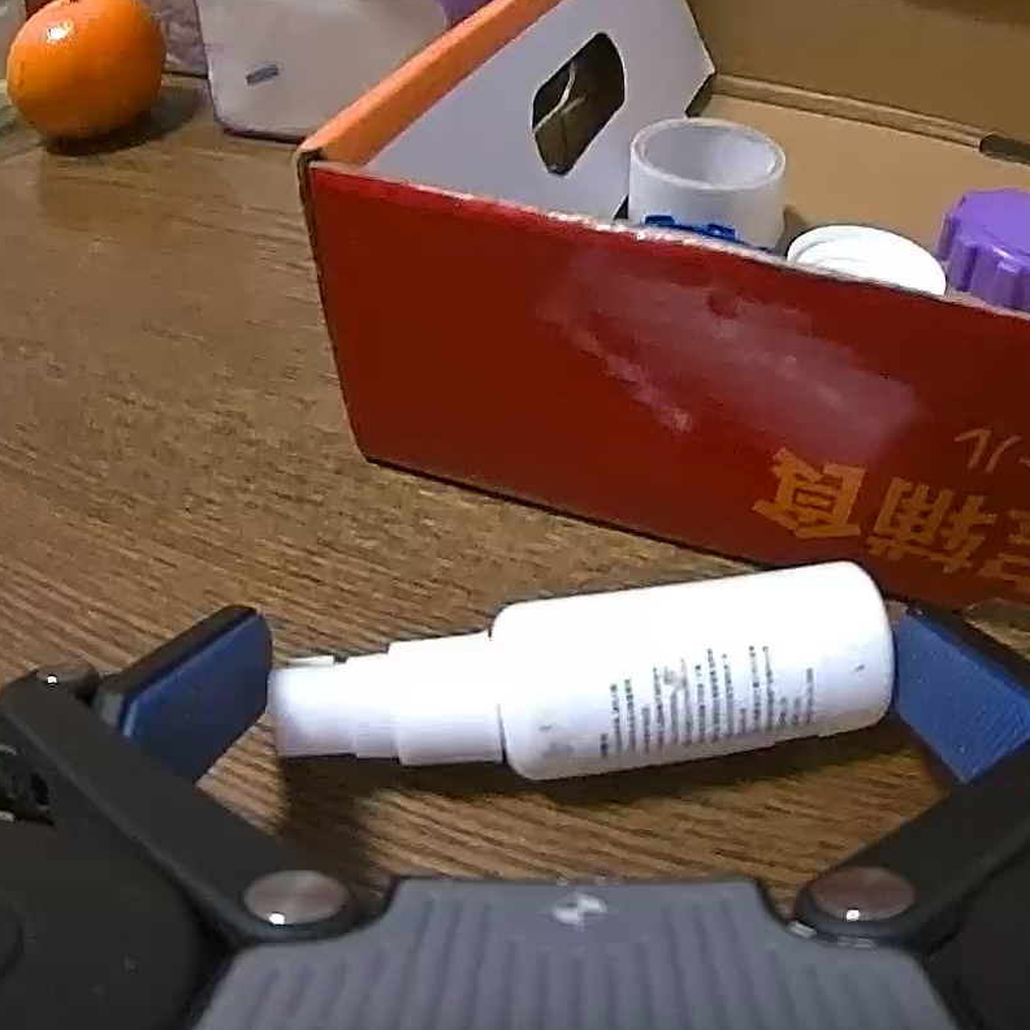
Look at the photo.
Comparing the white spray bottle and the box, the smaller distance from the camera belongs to the white spray bottle.
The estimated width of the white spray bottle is 2.7 cm.
